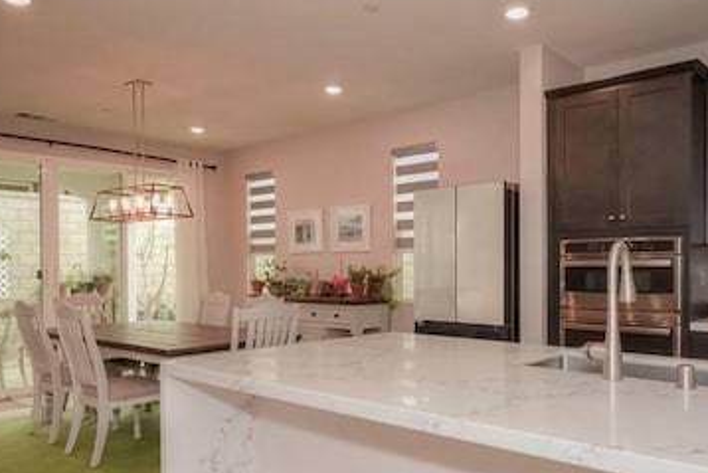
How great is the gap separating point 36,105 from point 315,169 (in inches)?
95.9

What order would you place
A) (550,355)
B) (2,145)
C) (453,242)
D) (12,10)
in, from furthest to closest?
(2,145) → (453,242) → (12,10) → (550,355)

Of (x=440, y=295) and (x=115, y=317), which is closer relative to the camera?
(x=440, y=295)

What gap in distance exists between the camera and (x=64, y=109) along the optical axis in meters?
5.54

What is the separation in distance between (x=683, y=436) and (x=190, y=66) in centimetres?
396

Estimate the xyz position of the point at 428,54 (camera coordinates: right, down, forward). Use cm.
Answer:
(50, -117, 397)

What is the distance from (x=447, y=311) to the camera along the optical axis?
4.23 m

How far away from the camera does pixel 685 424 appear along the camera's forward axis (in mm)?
1099

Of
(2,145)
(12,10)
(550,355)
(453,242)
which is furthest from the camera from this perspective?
(2,145)

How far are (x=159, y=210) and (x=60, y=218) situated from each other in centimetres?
214

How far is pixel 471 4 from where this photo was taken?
321 centimetres

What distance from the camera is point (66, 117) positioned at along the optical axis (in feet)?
19.2

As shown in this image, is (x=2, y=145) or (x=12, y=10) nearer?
(x=12, y=10)

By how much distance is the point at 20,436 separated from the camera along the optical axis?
4.50 meters

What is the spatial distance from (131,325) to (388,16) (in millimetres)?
3185

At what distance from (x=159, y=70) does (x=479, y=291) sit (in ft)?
8.78

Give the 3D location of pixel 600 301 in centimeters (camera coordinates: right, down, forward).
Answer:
(147, 39, 347)

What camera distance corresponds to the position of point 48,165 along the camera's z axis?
609cm

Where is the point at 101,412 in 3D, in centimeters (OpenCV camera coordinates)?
(-150, 107, 377)

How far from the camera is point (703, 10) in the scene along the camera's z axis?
3199 mm

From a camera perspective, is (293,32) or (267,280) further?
(267,280)

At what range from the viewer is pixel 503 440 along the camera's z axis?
44.0 inches

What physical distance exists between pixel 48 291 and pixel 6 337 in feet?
1.73
